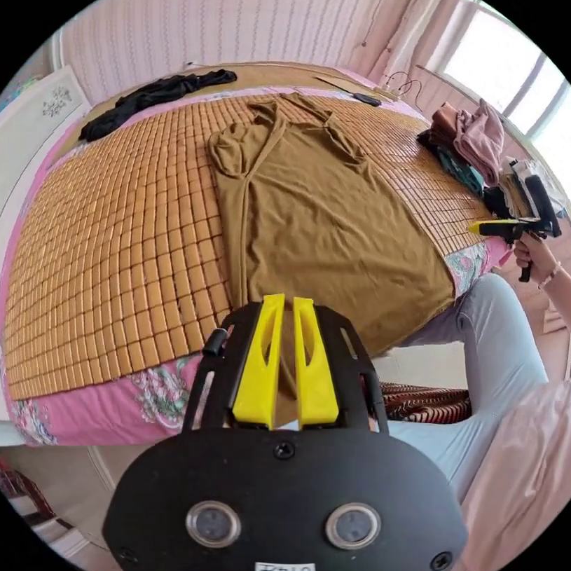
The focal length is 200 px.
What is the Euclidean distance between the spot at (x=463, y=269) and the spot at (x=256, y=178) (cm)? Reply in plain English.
The segment joining the spot at (x=463, y=269) and the spot at (x=256, y=178) has a length of 52.4 centimetres.
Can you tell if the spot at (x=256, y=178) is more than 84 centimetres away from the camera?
No
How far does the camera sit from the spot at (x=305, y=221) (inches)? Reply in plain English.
Along the camera's viewing axis, the spot at (x=305, y=221) is 12.6 inches out.
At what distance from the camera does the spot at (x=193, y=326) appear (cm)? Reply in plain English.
The camera is separated from the spot at (x=193, y=326) by 25.1 centimetres.
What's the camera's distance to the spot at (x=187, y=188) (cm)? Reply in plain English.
The distance from the camera to the spot at (x=187, y=188) is 32.8 centimetres.
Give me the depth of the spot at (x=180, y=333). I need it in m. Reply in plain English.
The camera is separated from the spot at (x=180, y=333) by 0.246 metres.
